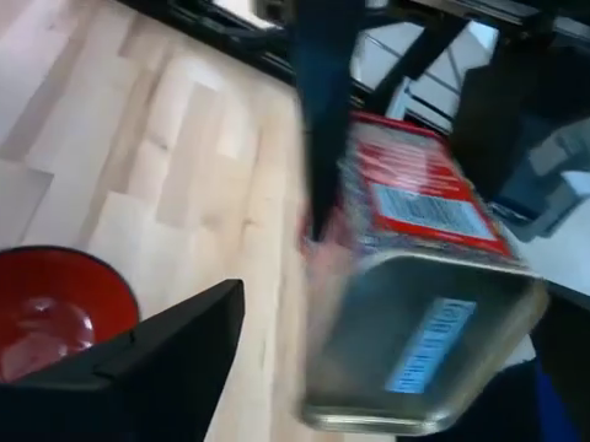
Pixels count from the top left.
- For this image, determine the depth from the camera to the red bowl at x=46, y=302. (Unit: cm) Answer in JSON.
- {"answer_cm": 27.2}
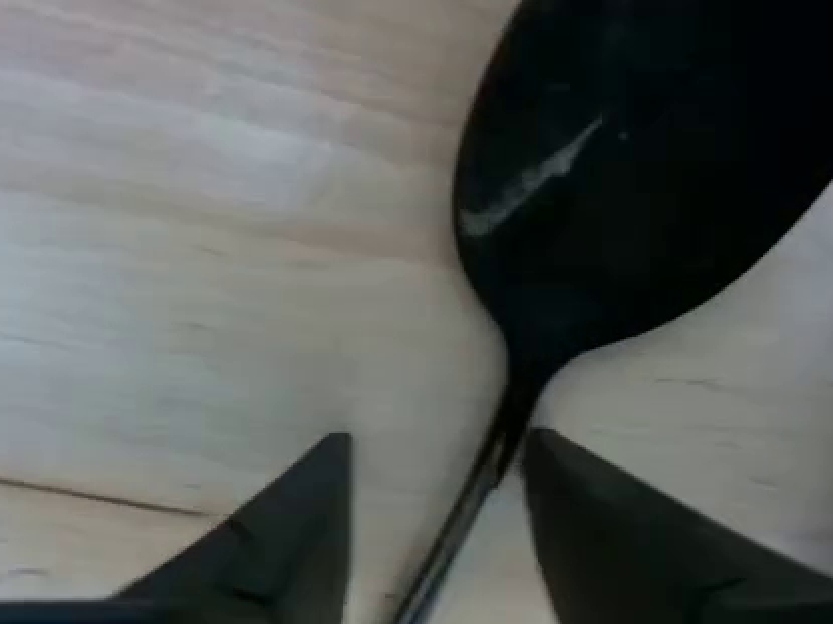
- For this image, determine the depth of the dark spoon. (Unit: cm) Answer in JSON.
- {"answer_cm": 8.1}
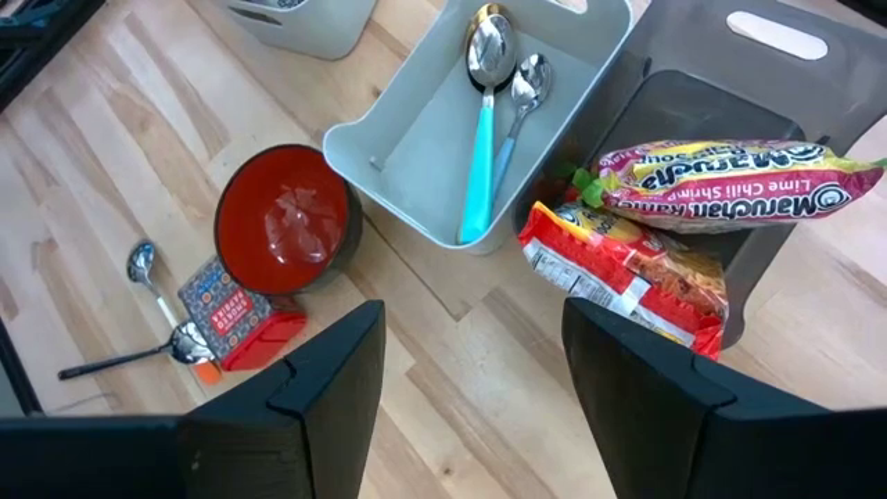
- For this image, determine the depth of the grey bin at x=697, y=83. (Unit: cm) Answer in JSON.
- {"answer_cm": 33.1}
